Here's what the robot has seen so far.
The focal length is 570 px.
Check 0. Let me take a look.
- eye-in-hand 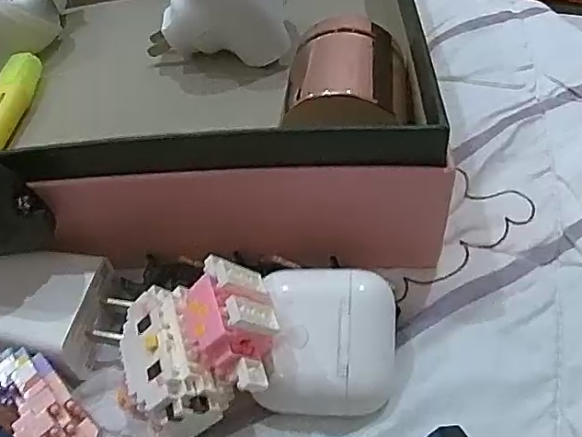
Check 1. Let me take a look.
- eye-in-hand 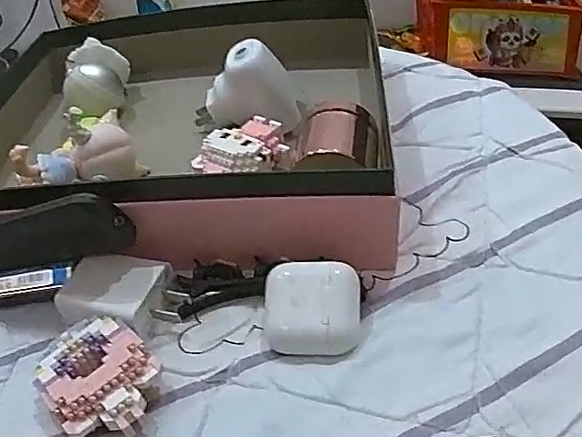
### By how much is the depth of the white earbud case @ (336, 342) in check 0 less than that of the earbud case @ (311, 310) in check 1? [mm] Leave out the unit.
88

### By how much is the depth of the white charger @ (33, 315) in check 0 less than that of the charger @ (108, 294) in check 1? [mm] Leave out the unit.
91

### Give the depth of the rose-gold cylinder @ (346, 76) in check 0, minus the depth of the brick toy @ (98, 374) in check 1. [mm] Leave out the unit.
-54

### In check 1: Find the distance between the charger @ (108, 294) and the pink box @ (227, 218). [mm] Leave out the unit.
67

